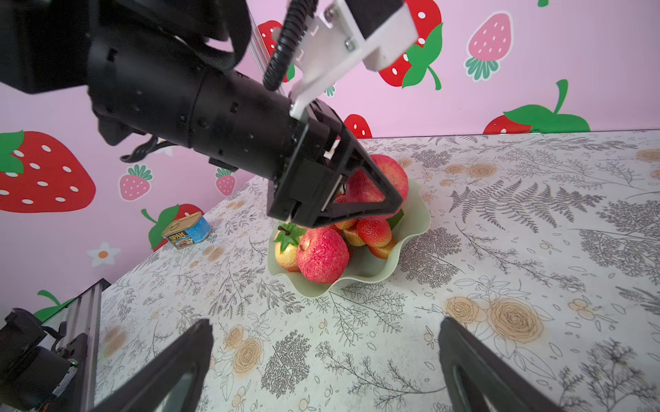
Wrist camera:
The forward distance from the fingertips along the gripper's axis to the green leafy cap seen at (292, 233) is 17.3 centimeters.
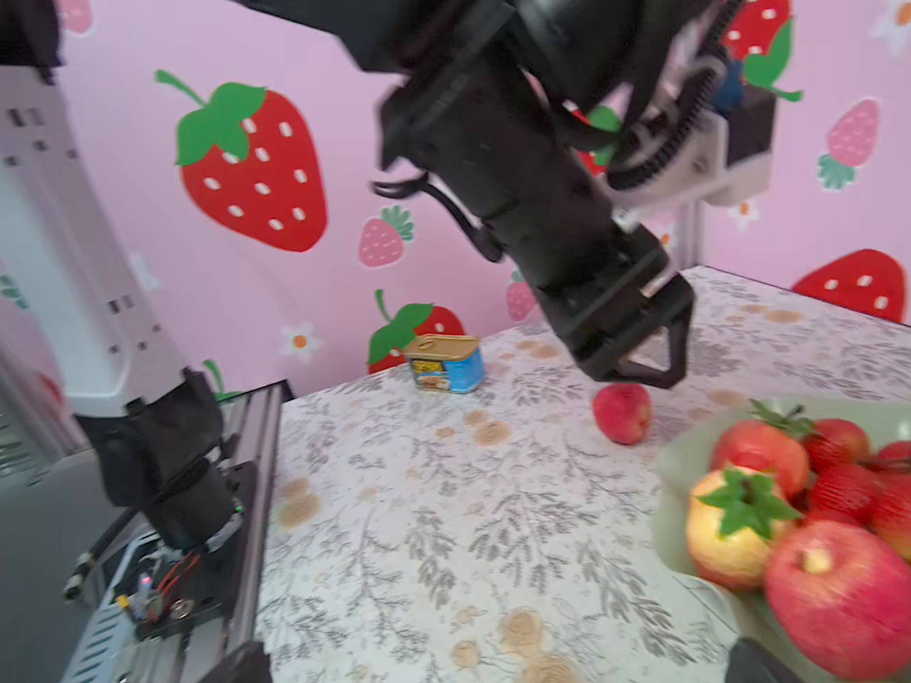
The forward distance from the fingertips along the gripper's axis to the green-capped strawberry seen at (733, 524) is 11.8 centimeters.
